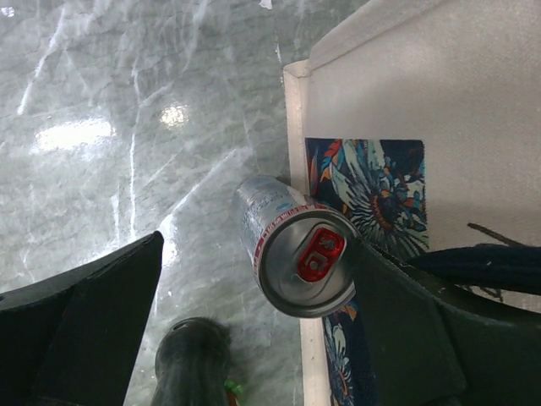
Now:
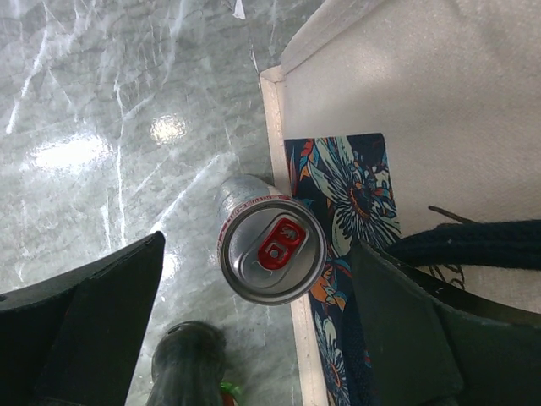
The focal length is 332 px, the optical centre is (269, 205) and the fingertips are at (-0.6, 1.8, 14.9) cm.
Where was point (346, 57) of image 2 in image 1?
[390, 56]
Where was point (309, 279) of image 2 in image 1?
[345, 292]
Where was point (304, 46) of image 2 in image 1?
[343, 40]
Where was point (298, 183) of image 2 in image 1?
[318, 185]
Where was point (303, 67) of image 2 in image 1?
[337, 63]
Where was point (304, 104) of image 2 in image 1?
[333, 102]
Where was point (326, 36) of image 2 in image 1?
[373, 31]
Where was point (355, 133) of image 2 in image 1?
[390, 137]
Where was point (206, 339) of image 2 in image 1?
[212, 337]
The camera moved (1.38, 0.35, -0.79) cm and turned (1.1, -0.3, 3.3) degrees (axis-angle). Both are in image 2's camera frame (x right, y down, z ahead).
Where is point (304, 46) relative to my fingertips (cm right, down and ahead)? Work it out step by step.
Same point in image 1: (343, 40)
Lens distortion: small
Without the rotation = (343, 40) rotated by (-1.1, 0.3, -3.3) degrees = (335, 44)
Parallax in x = 335 - 304 = 31 px
Pixels from centre = 335 - 269 = 66 px
Depth = (focal length × move right - pixels from centre × move ahead) / parallax = (332 × 1.38 - 66 × (-0.79)) / 31 = (458.16 - (-52.14)) / 31 = 510.3 / 31 = 16.5 cm
Right of the camera = (x - centre x) × depth / focal length = (304 - 269) × 16.5 / 332 = 1.7 cm
Down from the camera = (y - centre y) × depth / focal length = (46 - 205) × 16.5 / 332 = -7.9 cm
From the fingertips = (right, down, depth) - fingertips = (1.7, -7.9, 16.5) - (-0.6, 1.8, 14.9) = (2.3, -9.7, 1.6) cm
Between the fingers? no
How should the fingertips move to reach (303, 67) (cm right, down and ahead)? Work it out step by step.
Same point in image 1: (337, 63)
Lens distortion: small
Without the rotation = (337, 63) rotated by (-1.1, 0.3, -3.3) degrees = (330, 67)
Parallax in x = 330 - 303 = 27 px
Pixels from centre = 330 - 269 = 61 px
Depth = (focal length × move right - pixels from centre × move ahead) / parallax = (332 × 1.38 - 61 × (-0.79)) / 27 = (458.16 - (-48.19)) / 27 = 506.35 / 27 = 18.8 cm
Right of the camera = (x - centre x) × depth / focal length = (303 - 269) × 18.8 / 332 = 1.9 cm
Down from the camera = (y - centre y) × depth / focal length = (67 - 205) × 18.8 / 332 = -7.8 cm
From the fingertips = (right, down, depth) - fingertips = (1.9, -7.8, 18.8) - (-0.6, 1.8, 14.9) = (2.5, -9.6, 3.9) cm
Between the fingers? no
